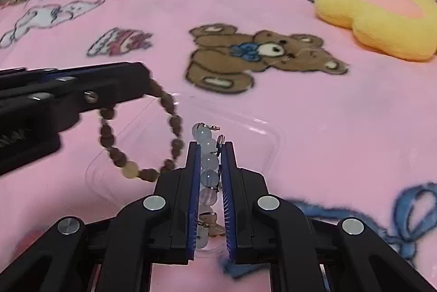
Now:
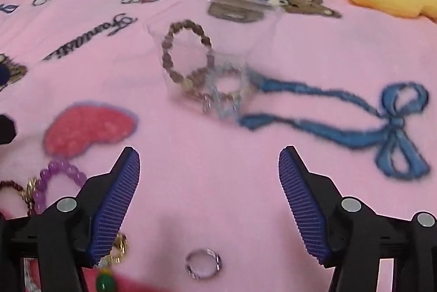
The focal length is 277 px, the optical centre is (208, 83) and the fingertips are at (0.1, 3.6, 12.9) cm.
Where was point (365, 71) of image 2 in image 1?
[377, 169]
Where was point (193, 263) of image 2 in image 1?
out of view
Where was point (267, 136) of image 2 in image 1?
[254, 290]
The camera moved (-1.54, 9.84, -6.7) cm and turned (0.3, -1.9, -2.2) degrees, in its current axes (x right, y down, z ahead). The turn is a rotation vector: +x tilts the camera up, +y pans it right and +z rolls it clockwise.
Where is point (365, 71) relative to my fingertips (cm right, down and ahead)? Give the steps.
Match in image 1: (377, 169)
Lens distortion: too large to triangulate
Estimated depth ≈ 27.2 cm
Right of the camera ≈ 17.5 cm
Down from the camera ≈ -1.3 cm
From the fingertips = (right, down, depth) − fingertips = (17.5, -1.3, 27.2) − (0.1, 3.6, 12.9) = (17.4, -4.9, 14.3) cm
Between the fingers? no
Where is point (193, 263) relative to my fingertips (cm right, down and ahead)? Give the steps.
Match in image 1: out of view, so can't triangulate
Estimated depth ≈ 13.6 cm
Right of the camera ≈ -0.9 cm
Down from the camera ≈ 10.5 cm
From the fingertips = (right, down, depth) − fingertips = (-0.9, 10.5, 13.6) − (0.1, 3.6, 12.9) = (-1.0, 6.9, 0.7) cm
Between the fingers? no
